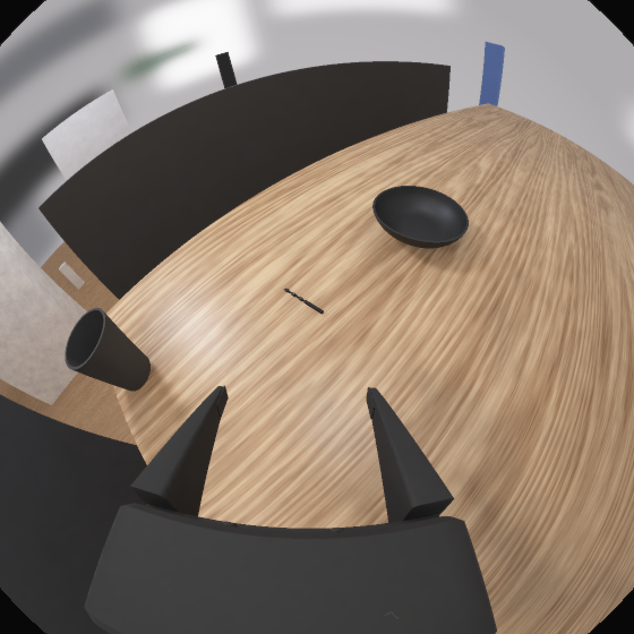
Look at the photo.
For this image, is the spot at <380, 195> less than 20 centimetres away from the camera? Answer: No
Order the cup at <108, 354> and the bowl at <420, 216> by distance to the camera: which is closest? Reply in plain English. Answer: Looking at the cup at <108, 354> and the bowl at <420, 216>, the camera sits closer to the cup.
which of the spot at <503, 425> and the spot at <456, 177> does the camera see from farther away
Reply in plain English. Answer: Of the pair the spot at <503, 425> and the spot at <456, 177>, the one farther out is the spot at <456, 177>.
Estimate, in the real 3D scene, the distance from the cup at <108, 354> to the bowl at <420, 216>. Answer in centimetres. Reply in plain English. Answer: The distance of the cup at <108, 354> from the bowl at <420, 216> is about 41.9 centimetres.
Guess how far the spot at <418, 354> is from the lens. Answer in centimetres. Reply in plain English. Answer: The spot at <418, 354> lies at roughly 23.4 centimetres from the camera.
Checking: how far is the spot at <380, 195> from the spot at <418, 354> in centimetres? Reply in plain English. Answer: The estimated distance from the spot at <418, 354> to the spot at <380, 195> is 22.3 centimetres.
